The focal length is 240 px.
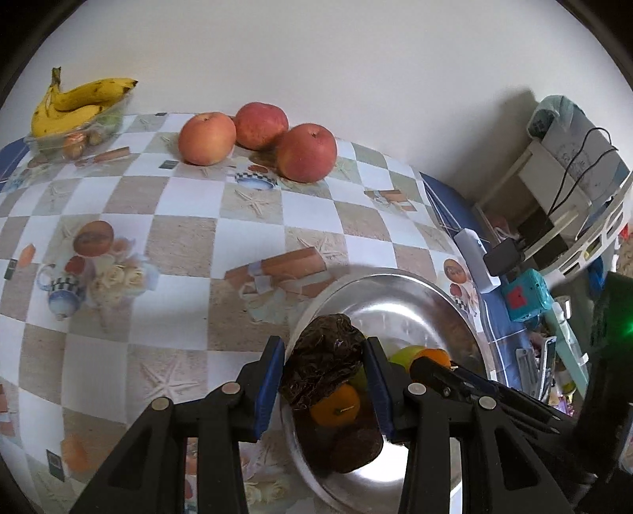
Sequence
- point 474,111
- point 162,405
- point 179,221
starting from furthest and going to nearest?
point 474,111 > point 179,221 > point 162,405

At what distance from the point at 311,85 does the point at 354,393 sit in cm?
42.6

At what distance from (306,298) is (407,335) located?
0.373ft

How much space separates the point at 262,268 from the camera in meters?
0.212

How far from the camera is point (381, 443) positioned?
147mm

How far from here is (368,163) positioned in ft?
1.266

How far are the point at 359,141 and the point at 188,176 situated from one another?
32.7 cm

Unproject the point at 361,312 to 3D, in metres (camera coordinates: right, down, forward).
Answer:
(0.039, 0.033, 0.227)

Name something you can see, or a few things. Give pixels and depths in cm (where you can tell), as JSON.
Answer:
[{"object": "bananas", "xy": [74, 105]}, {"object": "dark wrinkled fruit", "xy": [323, 369], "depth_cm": 12.5}]

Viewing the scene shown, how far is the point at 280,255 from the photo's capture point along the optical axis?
223 mm

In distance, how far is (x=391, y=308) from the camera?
0.794 ft

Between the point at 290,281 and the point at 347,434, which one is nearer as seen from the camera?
the point at 347,434

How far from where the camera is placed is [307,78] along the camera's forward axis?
29.4 centimetres

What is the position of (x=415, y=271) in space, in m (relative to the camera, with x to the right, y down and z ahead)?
(0.117, -0.008, 0.284)

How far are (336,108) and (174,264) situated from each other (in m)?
0.364

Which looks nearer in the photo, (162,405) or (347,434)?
(162,405)

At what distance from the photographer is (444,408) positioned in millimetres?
64

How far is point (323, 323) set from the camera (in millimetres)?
143
